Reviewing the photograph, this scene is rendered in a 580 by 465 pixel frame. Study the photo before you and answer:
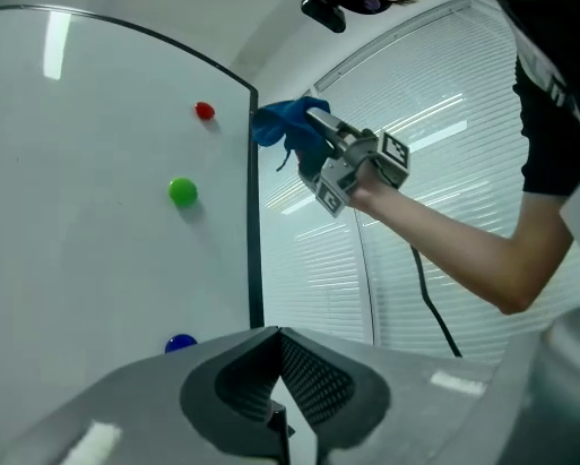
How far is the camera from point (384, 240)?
51.1 cm

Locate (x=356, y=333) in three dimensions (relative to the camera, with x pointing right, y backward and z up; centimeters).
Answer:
(23.3, -51.6, -34.2)

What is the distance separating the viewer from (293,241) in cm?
79.7

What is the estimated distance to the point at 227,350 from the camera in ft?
0.225

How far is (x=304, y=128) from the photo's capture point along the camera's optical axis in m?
0.249

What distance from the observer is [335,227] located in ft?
2.124

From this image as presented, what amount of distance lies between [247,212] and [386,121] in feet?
2.139

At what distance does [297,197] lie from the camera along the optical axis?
2.682ft

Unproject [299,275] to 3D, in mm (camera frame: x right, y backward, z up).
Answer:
(41, -743, -191)

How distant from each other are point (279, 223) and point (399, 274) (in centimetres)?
59.5

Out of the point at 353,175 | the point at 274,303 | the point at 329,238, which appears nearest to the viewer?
the point at 353,175

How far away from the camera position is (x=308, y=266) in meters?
0.714

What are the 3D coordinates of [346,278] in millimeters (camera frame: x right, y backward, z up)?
(202, -581, -163)

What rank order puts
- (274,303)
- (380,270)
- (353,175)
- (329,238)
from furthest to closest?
(274,303) > (329,238) > (380,270) > (353,175)

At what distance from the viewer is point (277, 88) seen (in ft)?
3.620

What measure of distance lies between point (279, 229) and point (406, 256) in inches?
23.09

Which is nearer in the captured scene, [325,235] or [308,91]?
[325,235]

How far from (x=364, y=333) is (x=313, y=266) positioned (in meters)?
0.315

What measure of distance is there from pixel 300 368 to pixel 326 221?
0.635 m

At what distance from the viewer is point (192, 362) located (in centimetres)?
5.4

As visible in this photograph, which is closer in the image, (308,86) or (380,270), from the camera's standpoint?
(380,270)

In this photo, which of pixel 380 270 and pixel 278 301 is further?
pixel 278 301

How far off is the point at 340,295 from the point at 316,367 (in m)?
0.570
